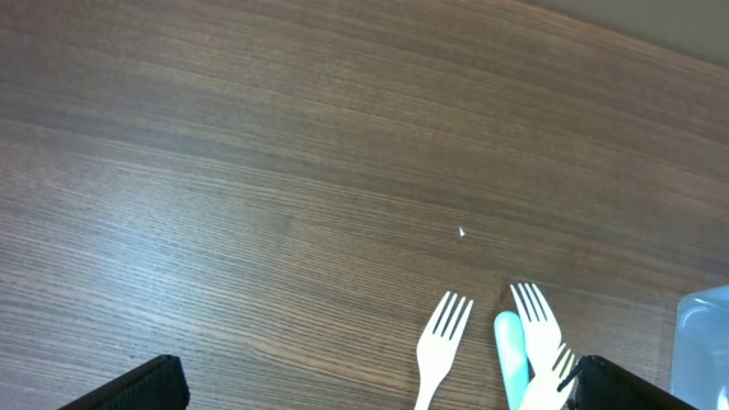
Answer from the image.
range to the white fork @ (440, 338) from gripper tips (cm): 20.3
